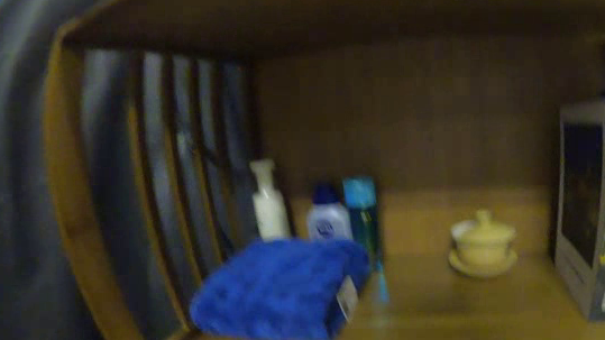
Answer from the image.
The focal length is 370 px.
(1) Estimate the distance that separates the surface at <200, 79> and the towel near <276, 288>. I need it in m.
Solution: about 0.324 meters
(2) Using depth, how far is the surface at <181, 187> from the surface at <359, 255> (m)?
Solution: about 0.239 meters
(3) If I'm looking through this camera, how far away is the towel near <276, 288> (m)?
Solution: about 0.367 meters
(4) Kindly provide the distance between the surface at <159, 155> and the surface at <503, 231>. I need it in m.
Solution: about 0.421 meters
